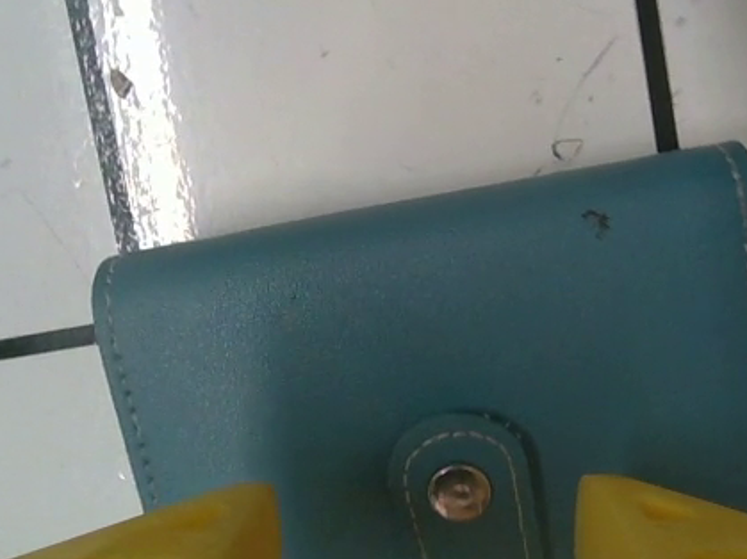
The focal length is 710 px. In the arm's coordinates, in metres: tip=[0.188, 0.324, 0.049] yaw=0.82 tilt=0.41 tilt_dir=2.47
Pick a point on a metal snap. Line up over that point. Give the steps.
Metal snap: pixel (460, 490)
Going straight down, the gripper lands at: (427, 468)
Offset right in the image ~ 0.006 m
Offset up in the image ~ -0.003 m
Image right, in the arm's axes = (cos(yaw), sin(yaw)) = (cos(0.82), sin(0.82)) = (0.682, 0.731)
Image up, in the arm's axes = (-sin(yaw), cos(yaw)) = (-0.731, 0.682)
Move = offset right * image right + offset up * image up = 0.006 * (0.682, 0.731) + (-0.003) * (-0.731, 0.682) = (0.006, 0.002) m
Target = tip + move = (0.188, 0.324) + (0.006, 0.002) = (0.194, 0.326) m
Length of the move = sqrt(0.006**2 + 0.002**2) = 0.006 m
Lined up before moving (within 0.02 m)? 0.006 < 0.02, so yes
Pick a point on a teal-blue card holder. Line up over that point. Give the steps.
Teal-blue card holder: pixel (446, 337)
Going straight down, the gripper lands at: (427, 468)
Offset right in the image ~ 0.004 m
Offset up in the image ~ 0.021 m
Image right, in the arm's axes = (cos(yaw), sin(yaw)) = (cos(0.82), sin(0.82)) = (0.682, 0.731)
Image up, in the arm's axes = (-sin(yaw), cos(yaw)) = (-0.731, 0.682)
Move = offset right * image right + offset up * image up = 0.004 * (0.682, 0.731) + 0.021 * (-0.731, 0.682) = (-0.013, 0.017) m
Target = tip + move = (0.188, 0.324) + (-0.013, 0.017) = (0.175, 0.341) m
Length of the move = sqrt((-0.013)**2 + 0.017**2) = 0.021 m
Lined up before moving (within 0.02 m)? 0.021 >= 0.02, so no
